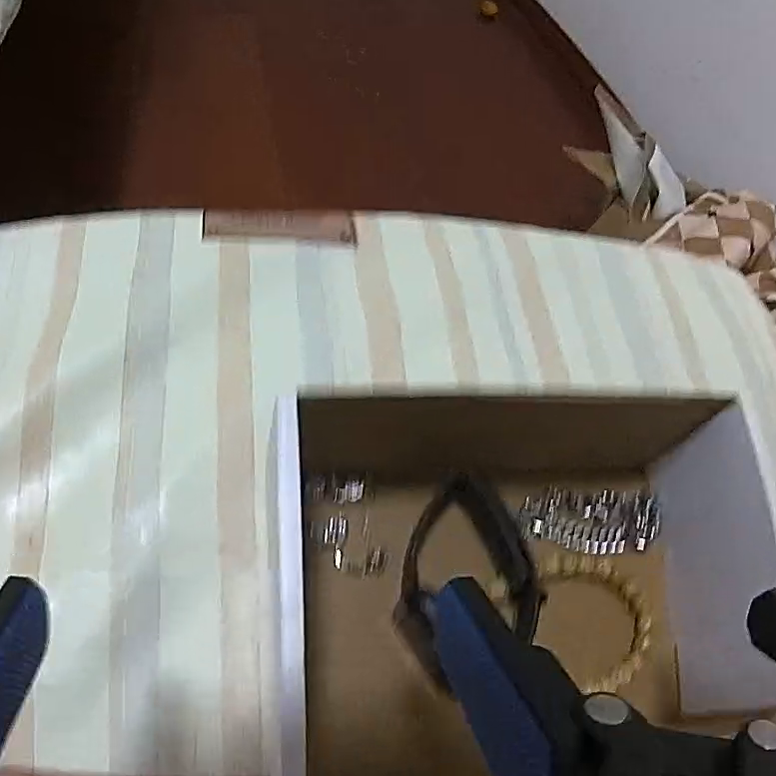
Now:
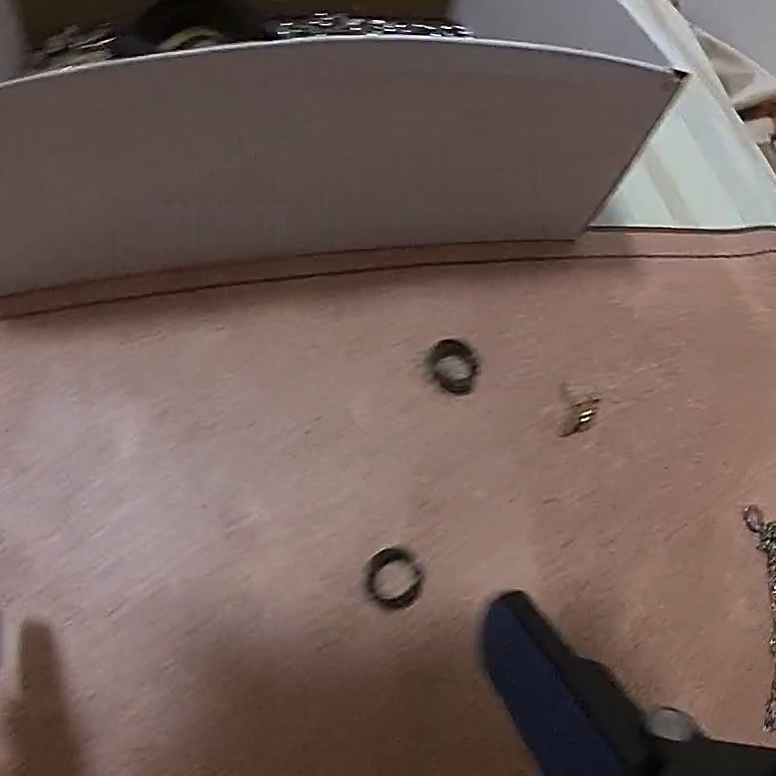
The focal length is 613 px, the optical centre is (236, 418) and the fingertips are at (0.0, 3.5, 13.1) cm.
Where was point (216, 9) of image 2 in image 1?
[483, 517]
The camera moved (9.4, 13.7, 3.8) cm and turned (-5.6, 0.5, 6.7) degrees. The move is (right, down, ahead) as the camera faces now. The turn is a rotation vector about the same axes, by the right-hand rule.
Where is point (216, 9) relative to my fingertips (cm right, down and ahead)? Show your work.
Match in image 1: (483, 517)
Lens distortion: too large to triangulate
Depth ≈ 17.2 cm
Right of the camera ≈ -0.7 cm
Down from the camera ≈ -13.7 cm
Offset = (right, down, depth) - fingertips = (-0.7, -13.7, 17.2) - (0.0, 3.5, 13.1) = (-0.7, -17.2, 4.1) cm
Between the fingers? no
